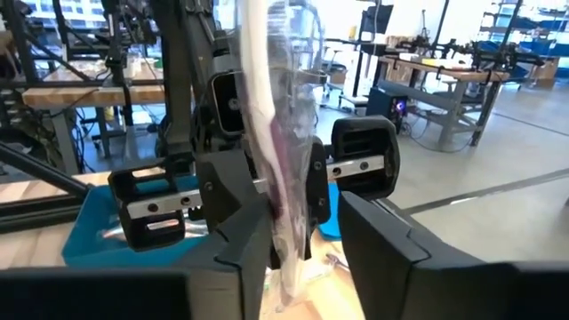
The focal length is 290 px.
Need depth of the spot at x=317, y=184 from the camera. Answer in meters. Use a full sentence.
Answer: Looking through the camera, the spot at x=317, y=184 is about 0.179 meters away.
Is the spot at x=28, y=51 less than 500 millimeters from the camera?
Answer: no
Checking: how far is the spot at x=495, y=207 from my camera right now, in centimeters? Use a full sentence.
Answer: Relative to the camera, the spot at x=495, y=207 sits at a depth of 224.3 centimeters.
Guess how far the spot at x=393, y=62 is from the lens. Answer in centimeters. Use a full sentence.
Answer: Relative to the camera, the spot at x=393, y=62 sits at a depth of 344.3 centimeters.
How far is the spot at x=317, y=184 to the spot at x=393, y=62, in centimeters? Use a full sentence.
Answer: The spot at x=317, y=184 and the spot at x=393, y=62 are 369.3 centimeters apart.
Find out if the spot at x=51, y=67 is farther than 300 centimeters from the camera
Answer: no
